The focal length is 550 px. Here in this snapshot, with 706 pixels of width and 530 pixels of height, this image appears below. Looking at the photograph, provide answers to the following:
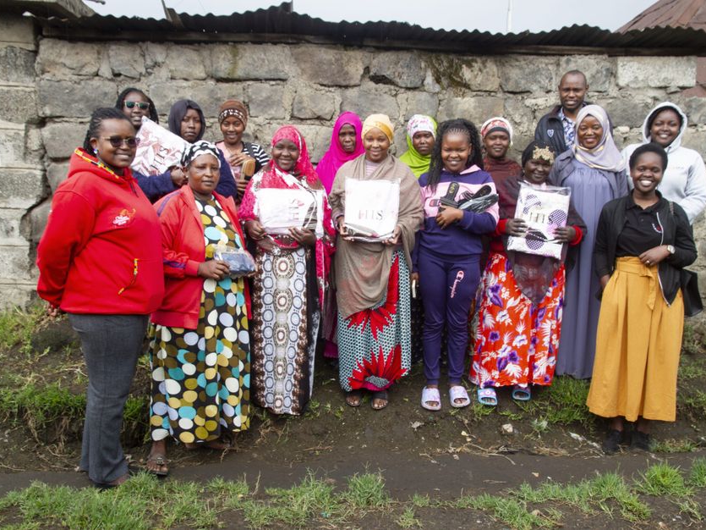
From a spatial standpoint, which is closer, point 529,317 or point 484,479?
point 484,479

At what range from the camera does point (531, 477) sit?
3.29m

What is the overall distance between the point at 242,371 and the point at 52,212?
1425mm

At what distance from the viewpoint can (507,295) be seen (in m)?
3.91

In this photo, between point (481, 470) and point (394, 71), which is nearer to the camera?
point (481, 470)

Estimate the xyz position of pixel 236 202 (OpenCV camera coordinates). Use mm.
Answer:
(-826, -440, 3935)

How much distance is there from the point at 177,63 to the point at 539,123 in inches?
121

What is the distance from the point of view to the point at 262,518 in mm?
2742

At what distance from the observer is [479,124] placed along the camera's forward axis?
5.00m

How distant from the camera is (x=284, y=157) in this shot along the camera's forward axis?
365cm

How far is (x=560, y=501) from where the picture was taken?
2943 mm

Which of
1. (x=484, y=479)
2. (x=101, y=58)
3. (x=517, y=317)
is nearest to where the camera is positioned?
(x=484, y=479)

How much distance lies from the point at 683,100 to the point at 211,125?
427cm

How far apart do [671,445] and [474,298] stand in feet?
5.58

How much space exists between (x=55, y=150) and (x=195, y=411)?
277 centimetres

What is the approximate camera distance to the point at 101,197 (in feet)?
8.94

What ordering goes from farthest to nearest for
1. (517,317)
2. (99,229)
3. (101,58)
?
(101,58) → (517,317) → (99,229)

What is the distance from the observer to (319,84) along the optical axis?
479cm

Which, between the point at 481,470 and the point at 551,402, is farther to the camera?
the point at 551,402

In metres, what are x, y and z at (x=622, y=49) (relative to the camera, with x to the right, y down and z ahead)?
(2.44, -1.94, 4.95)

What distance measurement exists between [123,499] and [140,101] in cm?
262

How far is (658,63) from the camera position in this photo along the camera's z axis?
4938 mm

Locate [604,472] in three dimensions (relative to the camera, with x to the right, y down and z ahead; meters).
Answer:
(1.53, 1.26, 3.35)
